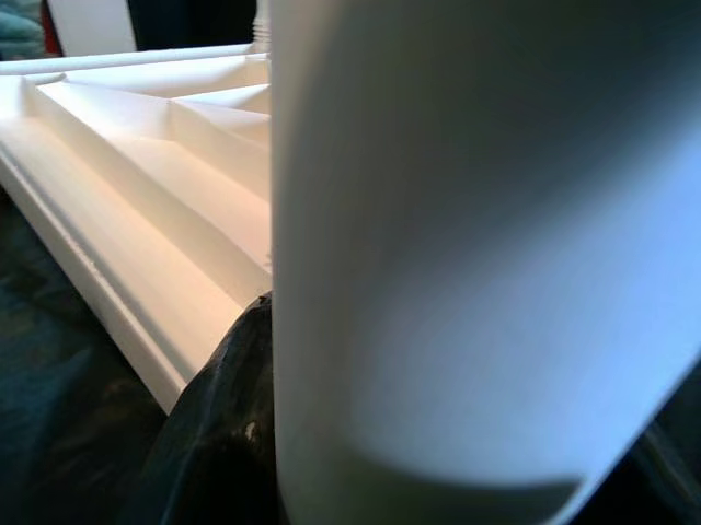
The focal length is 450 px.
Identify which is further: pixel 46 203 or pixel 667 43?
pixel 46 203

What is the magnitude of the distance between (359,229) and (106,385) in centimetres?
13.0

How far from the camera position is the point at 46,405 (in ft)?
0.451

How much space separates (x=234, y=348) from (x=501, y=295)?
40 millimetres

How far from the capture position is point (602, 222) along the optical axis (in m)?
0.049

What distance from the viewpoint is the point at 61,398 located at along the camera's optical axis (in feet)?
0.457

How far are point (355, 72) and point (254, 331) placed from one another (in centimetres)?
4.3

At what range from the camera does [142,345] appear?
0.457 feet

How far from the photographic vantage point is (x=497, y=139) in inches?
1.80

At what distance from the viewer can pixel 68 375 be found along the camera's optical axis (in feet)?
0.476

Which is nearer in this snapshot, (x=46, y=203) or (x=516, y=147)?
(x=516, y=147)

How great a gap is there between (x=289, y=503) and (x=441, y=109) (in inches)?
2.30

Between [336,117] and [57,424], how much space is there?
13.9cm

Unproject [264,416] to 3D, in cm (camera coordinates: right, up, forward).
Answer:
(-1.2, -2.2, 6.1)

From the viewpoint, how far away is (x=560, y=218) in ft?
0.160

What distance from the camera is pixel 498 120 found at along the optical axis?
0.148 feet

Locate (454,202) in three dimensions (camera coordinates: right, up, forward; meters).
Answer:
(0.011, 0.006, 0.048)

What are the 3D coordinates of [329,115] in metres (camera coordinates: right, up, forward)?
(-0.002, 0.016, 0.051)

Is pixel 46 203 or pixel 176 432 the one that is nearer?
pixel 176 432

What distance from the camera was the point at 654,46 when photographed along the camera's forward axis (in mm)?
41
